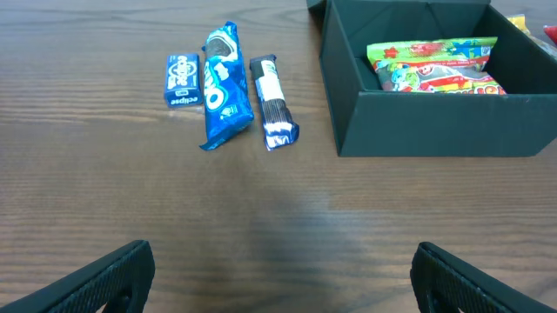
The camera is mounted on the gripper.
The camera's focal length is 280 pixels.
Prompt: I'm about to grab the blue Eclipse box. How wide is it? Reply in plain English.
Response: roughly 3.6 centimetres

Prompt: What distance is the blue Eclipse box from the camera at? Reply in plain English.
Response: I'd say 30.4 centimetres.

